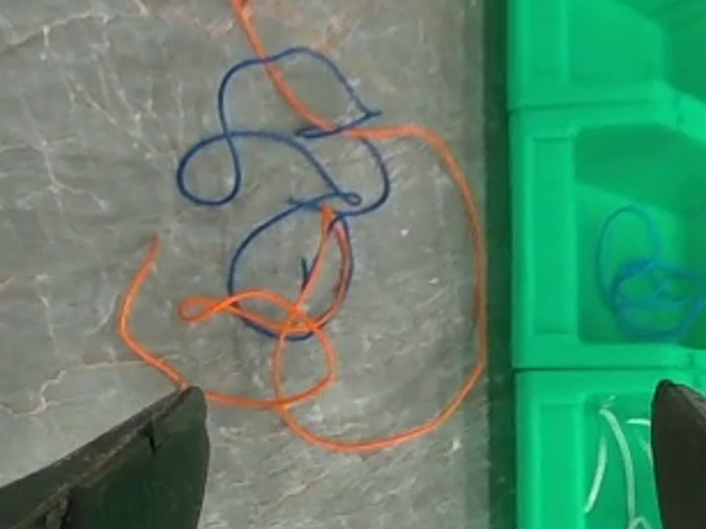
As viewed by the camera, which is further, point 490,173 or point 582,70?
point 582,70

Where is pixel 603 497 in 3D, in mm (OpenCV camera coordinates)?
(126, 117, 438)

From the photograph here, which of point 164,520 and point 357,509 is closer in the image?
point 164,520

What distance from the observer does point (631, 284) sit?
0.484 metres

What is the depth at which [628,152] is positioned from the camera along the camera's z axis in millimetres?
430

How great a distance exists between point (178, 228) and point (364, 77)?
4.65 inches

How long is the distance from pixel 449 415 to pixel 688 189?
0.197 metres

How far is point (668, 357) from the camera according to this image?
37.1 cm

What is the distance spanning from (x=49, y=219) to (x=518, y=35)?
9.06 inches

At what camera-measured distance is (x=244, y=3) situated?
1.222ft

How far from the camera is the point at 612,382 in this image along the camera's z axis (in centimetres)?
37.2

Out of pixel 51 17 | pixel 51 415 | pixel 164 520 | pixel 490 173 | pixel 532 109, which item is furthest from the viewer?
pixel 490 173

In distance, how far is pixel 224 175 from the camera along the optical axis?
353 mm

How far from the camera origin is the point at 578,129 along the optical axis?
1.330ft

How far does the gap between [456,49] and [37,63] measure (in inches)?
7.98

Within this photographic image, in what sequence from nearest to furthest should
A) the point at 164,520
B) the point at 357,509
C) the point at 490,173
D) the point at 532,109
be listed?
1. the point at 164,520
2. the point at 357,509
3. the point at 532,109
4. the point at 490,173

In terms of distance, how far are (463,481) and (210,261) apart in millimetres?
149

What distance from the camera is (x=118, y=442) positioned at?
0.121m

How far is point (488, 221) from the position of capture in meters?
0.433

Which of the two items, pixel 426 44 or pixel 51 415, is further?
pixel 426 44

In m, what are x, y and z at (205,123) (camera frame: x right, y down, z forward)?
(-0.055, -0.054, 0.353)

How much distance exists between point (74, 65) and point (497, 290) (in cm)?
21.1

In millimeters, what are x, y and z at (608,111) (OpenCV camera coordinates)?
(116, -69, 401)
